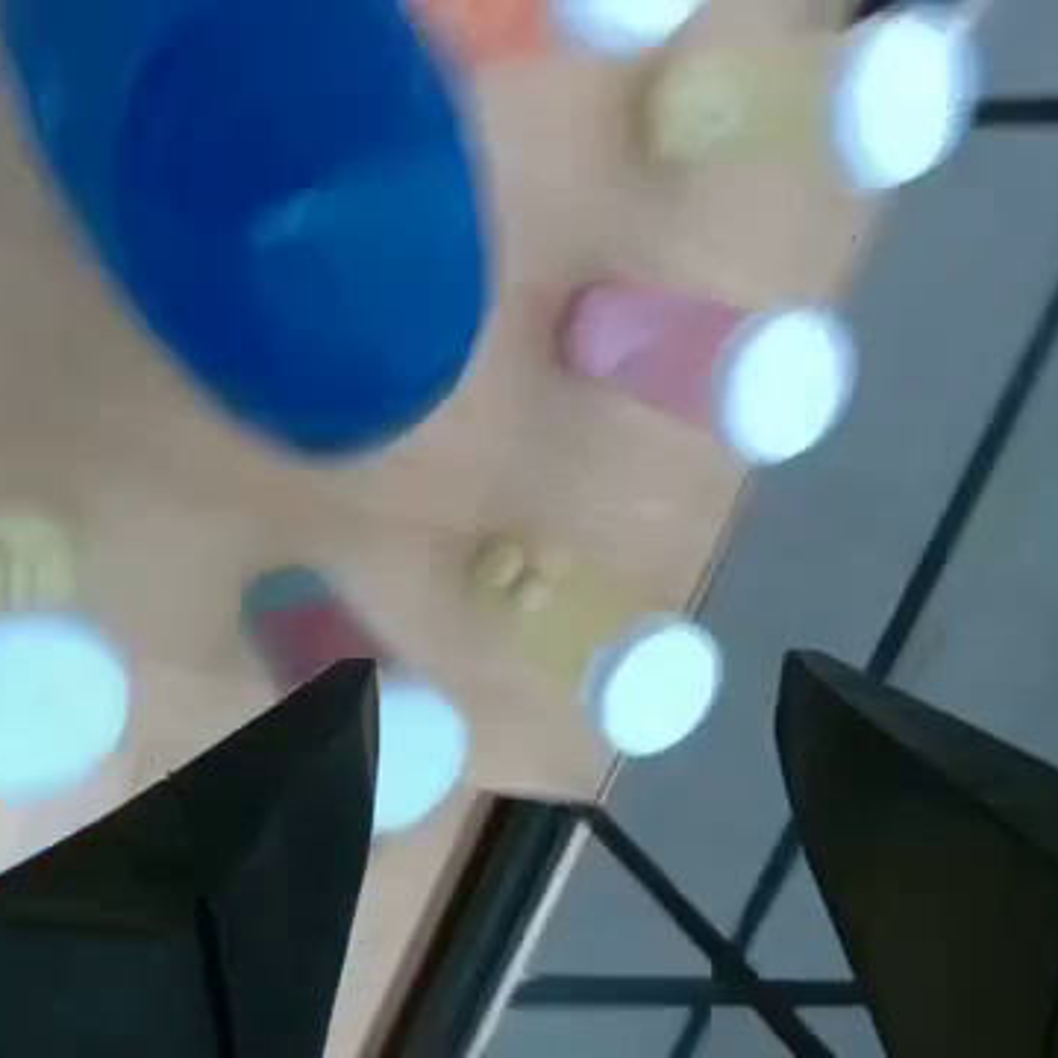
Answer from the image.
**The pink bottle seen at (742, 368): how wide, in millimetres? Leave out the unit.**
24

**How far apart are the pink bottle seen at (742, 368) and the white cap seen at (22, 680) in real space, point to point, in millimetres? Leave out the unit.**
117

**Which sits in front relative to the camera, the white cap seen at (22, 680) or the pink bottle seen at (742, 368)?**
white cap

